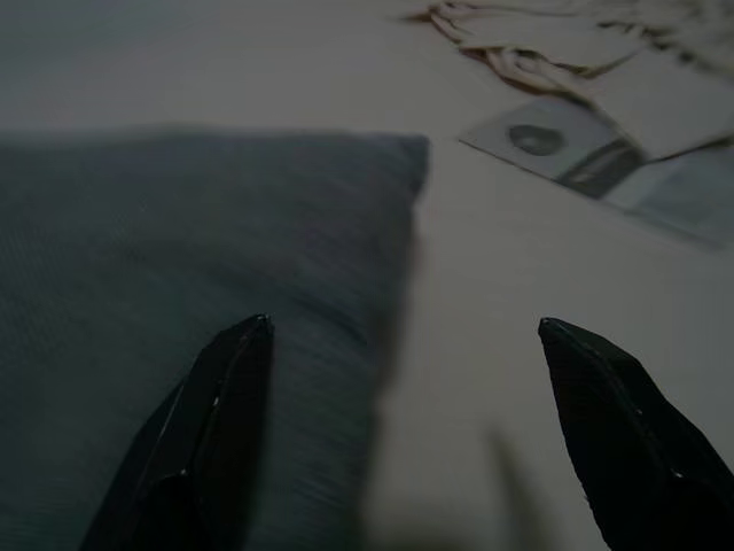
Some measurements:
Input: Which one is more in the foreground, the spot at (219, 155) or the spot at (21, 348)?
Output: spot at (21, 348)
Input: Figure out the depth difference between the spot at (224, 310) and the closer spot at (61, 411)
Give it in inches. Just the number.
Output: 0.8
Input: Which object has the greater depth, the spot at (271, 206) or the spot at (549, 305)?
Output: spot at (549, 305)
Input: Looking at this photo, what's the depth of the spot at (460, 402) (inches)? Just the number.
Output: 8.7
